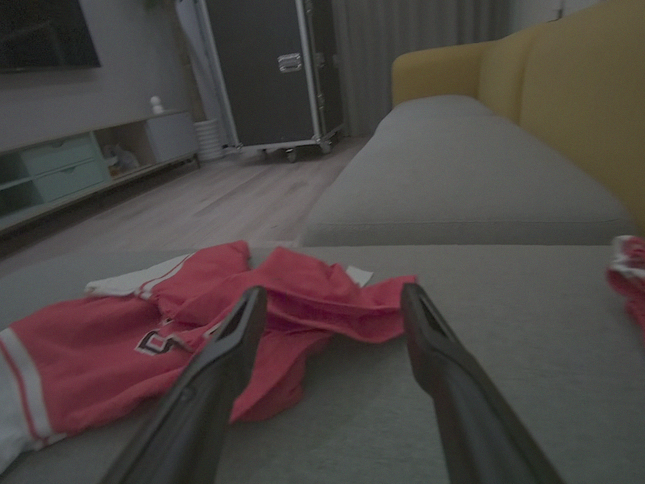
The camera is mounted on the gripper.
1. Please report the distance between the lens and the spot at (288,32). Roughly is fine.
236 centimeters
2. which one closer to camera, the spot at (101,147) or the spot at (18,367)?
The spot at (18,367)
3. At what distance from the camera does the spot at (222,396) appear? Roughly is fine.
7 centimeters
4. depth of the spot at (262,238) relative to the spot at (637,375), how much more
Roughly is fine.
125 centimeters
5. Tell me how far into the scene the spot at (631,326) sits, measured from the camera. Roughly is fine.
22 centimeters
